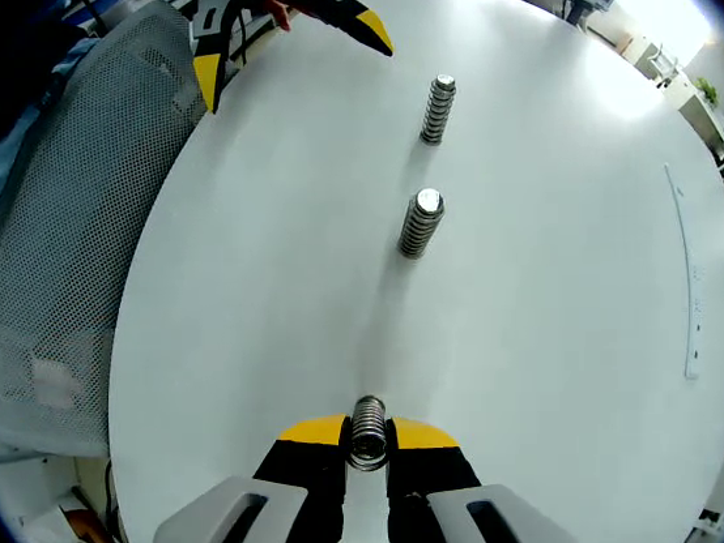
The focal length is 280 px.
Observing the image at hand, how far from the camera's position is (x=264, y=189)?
0.18 metres

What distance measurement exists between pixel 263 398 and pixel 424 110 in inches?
9.50

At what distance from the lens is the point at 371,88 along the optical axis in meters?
0.20

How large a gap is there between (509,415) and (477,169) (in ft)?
0.56

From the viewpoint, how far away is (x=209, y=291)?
0.539 feet

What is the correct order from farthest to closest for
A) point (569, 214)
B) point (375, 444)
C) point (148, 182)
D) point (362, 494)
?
point (148, 182) → point (569, 214) → point (362, 494) → point (375, 444)

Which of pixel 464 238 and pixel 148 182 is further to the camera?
pixel 148 182

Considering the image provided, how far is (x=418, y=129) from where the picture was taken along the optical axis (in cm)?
19.0

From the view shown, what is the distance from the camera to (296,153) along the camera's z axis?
0.19 metres

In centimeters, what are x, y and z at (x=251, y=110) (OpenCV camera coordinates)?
(-9.8, -14.5, 20.3)

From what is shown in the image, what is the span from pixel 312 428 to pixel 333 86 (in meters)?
0.25

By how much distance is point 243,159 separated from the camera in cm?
18.9

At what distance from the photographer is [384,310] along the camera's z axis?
158mm

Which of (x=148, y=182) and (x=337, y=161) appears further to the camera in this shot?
(x=148, y=182)

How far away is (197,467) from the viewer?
13.4 cm

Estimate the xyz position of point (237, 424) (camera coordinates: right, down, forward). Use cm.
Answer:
(-7.9, 9.6, 14.3)

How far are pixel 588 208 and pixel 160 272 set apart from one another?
348mm

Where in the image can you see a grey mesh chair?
(55, 252)
